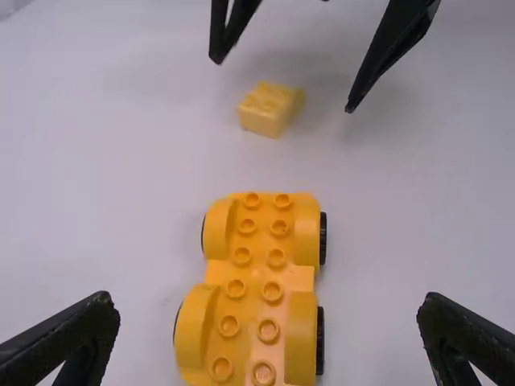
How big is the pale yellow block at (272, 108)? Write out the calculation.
Real size ≈ 4.1 cm
Edge pixels: (242, 100), (295, 115)
Apparent size = √((295 - 242)² + (115 - 100)²) = 55 px
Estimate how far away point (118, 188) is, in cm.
21.6
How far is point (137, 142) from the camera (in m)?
0.244
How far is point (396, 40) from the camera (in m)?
0.165
